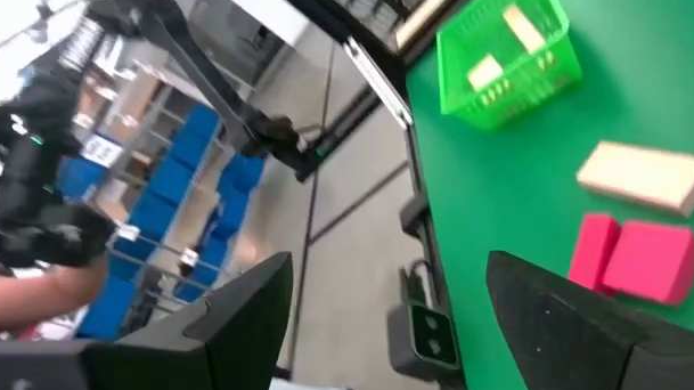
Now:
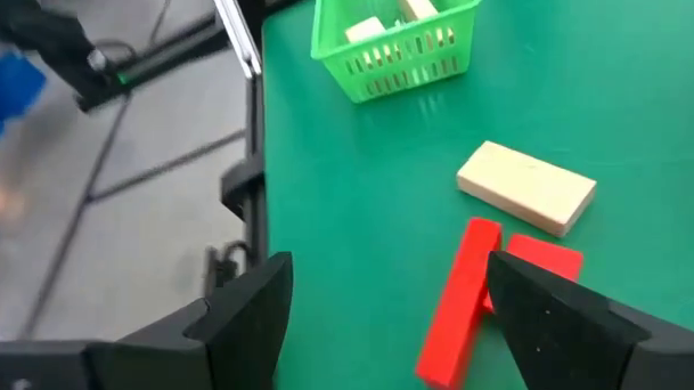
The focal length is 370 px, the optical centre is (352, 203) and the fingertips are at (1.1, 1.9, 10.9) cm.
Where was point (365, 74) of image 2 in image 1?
[489, 108]
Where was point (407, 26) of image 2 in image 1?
[510, 67]
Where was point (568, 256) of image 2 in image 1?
[676, 237]
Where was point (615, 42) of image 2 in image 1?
out of view
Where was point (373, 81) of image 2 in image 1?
[497, 110]
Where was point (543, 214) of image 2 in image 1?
[656, 200]
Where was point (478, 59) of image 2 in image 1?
[593, 61]
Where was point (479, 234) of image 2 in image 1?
[591, 227]
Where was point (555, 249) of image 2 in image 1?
[664, 231]
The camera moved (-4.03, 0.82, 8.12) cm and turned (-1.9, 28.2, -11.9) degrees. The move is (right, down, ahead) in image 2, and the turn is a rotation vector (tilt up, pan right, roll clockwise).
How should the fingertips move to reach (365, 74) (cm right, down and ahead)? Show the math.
Match in image 1: (489, 108)
Lens distortion: small
Corrected for the turn = (489, 108) rotated by (1.9, -28.2, 11.9) degrees = (319, 111)
Disparity in x = 319 - 365 = -46 px
Pixels from centre = 319 - 352 = -33 px
Depth = (focal length * move right - pixels from centre * move ahead) / disparity = (370 * (-4.03) - (-33) * 8.12) / (-46) = (-1491.1 - (-267.96)) / (-46) = -1223.14 / (-46) = 26.6 cm
Right of the camera = (x - centre x) * depth / focal length = (365 - 352) * 26.6 / 370 = 0.9 cm
Down from the camera = (y - centre y) * depth / focal length = (74 - 203) * 26.6 / 370 = -9.3 cm
Offset = (right, down, depth) - fingertips = (0.9, -9.3, 26.6) - (1.1, 1.9, 10.9) = (-0.2, -11.2, 15.7) cm
Between the fingers? no
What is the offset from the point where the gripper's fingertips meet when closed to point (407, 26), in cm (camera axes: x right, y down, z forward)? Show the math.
Match in image 1: (510, 67)
Lens distortion: small
Corrected for the turn = (510, 67) rotated by (1.9, -28.2, 11.9) degrees = (344, 81)
Disparity in x = 344 - 407 = -63 px
Pixels from centre = 344 - 352 = -8 px
Depth = (focal length * move right - pixels from centre * move ahead) / disparity = (370 * (-4.03) - (-8) * 8.12) / (-63) = (-1491.1 - (-64.96)) / (-63) = -1426.14 / (-63) = 22.6 cm
Right of the camera = (x - centre x) * depth / focal length = (407 - 352) * 22.6 / 370 = 3.4 cm
Down from the camera = (y - centre y) * depth / focal length = (26 - 203) * 22.6 / 370 = -10.8 cm
Offset = (right, down, depth) - fingertips = (3.4, -10.8, 22.6) - (1.1, 1.9, 10.9) = (2.3, -12.7, 11.7) cm
Between the fingers? no
